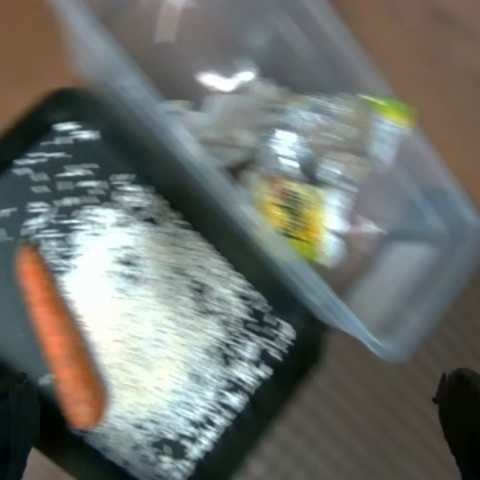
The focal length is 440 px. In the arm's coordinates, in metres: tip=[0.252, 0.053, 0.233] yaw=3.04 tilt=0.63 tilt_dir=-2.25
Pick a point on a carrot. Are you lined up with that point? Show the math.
Carrot: pixel (79, 387)
Where the gripper would land if lowered straight down: (112, 303)
Offset right in the picture: about -0.023 m
Offset up in the picture: about -0.054 m
Picture right, in the arm's axes = (cos(yaw), sin(yaw)) = (cos(3.04), sin(3.04)) = (-0.995, 0.101)
Picture up, in the arm's axes = (-sin(yaw), cos(yaw)) = (-0.101, -0.995)
Move = offset right * picture right + offset up * picture up = -0.023 * (-0.995, 0.101) + (-0.054) * (-0.101, -0.995) = (0.028, 0.051) m
Target = tip + move = (0.252, 0.053) + (0.028, 0.051) = (0.280, 0.104) m
Distance to move = sqrt(0.028^2 + 0.051^2) = 0.058 m
Lined up (within 0.02 m)? 0.058 >= 0.02, so no
